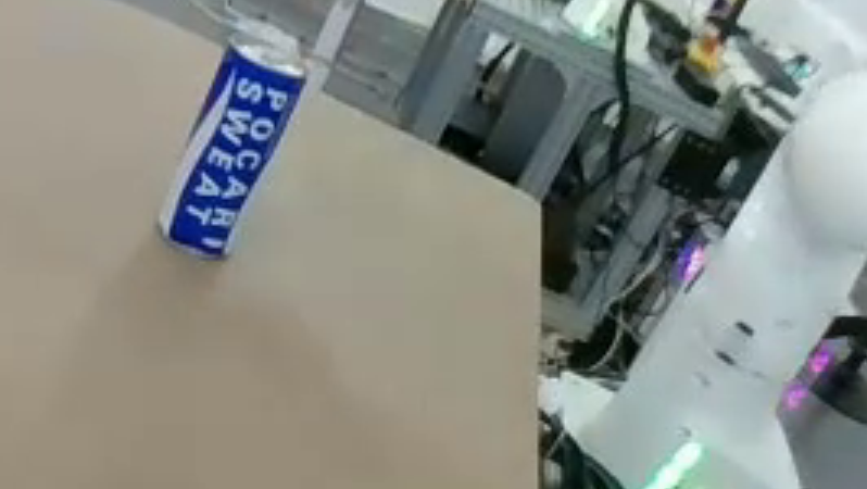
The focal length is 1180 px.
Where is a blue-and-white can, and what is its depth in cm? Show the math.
Pixel: (262, 76)
Edges: (184, 249), (280, 35)
Apparent size = √((280 - 184)² + (249 - 35)²) = 235 px
True size ≈ 14.6 cm
Depth = focal length · true size / apparent size = 1180 · 14.6 / 235 = 73.3 cm
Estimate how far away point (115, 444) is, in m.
0.556
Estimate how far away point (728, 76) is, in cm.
264.1
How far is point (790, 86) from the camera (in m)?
2.679
